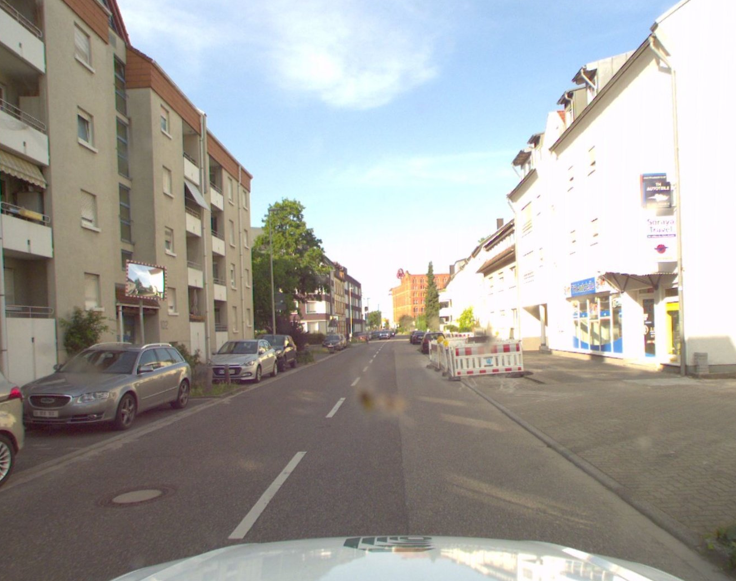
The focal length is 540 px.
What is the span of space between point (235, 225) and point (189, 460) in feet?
101

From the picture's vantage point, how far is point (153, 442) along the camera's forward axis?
27.0 feet

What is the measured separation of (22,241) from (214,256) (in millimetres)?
18513

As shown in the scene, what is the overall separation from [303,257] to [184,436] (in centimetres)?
5395

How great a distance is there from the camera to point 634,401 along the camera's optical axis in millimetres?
10308

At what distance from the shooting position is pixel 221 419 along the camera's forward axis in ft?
34.1

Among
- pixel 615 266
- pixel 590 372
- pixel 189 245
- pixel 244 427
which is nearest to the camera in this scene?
pixel 244 427

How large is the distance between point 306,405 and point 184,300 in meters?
17.1

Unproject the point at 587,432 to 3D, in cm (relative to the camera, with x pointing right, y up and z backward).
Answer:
(320, -204, -764)

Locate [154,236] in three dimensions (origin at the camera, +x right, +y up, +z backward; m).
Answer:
(-9.28, 2.25, -24.00)

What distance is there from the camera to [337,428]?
8654 millimetres

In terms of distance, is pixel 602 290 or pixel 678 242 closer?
pixel 678 242

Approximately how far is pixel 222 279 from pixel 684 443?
99.3 ft

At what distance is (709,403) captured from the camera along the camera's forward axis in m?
9.58

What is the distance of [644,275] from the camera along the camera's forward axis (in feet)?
54.3

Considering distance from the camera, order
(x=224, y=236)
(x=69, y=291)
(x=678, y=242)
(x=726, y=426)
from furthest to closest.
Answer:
(x=224, y=236), (x=69, y=291), (x=678, y=242), (x=726, y=426)

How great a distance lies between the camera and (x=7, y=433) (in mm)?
6079

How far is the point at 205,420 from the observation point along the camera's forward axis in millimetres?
10248

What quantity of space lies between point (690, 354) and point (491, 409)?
7.14 meters

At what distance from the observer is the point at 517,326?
114 ft

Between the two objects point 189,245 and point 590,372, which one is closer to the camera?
point 590,372

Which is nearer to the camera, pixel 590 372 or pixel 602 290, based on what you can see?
pixel 590 372

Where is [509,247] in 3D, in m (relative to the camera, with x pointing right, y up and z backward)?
(9.47, 2.76, -36.05)
